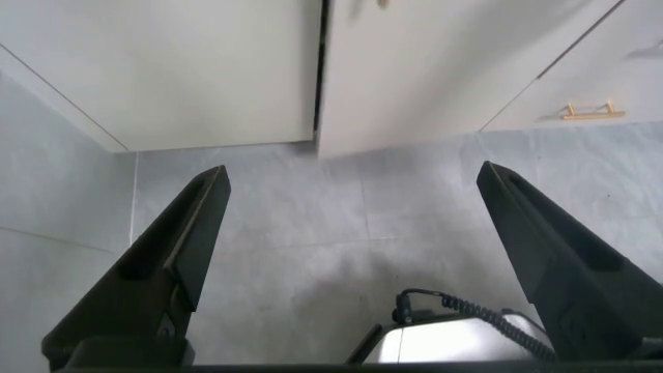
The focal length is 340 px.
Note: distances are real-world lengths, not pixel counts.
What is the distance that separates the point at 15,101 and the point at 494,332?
0.801 m

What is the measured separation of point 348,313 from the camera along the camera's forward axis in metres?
0.771

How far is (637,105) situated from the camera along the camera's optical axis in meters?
0.733

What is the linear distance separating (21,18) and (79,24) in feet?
0.177

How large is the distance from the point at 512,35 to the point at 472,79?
100 mm

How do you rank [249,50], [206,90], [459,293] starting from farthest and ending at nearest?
[459,293] → [206,90] → [249,50]

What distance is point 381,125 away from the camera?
68.7 cm

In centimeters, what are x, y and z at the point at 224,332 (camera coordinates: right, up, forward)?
(-23.3, -31.3, 74.0)

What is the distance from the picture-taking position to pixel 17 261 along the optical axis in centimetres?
45.2

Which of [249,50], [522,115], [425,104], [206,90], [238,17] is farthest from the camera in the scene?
[522,115]

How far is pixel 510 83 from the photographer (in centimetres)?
56.5

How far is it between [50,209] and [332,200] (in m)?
0.532

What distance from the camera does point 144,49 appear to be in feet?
1.384

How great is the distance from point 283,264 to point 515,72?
59.7cm

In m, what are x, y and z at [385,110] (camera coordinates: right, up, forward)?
(0.105, 0.150, 0.627)

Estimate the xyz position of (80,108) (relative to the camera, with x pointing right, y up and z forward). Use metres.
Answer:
(-0.399, 0.132, 0.533)

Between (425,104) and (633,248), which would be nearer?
(425,104)

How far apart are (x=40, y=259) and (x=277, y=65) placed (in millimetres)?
453

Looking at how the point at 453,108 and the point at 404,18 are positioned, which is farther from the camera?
the point at 453,108

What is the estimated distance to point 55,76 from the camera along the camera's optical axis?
45.7 centimetres

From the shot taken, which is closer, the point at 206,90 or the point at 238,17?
the point at 238,17

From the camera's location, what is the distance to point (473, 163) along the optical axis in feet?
2.813

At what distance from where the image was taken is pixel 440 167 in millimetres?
846
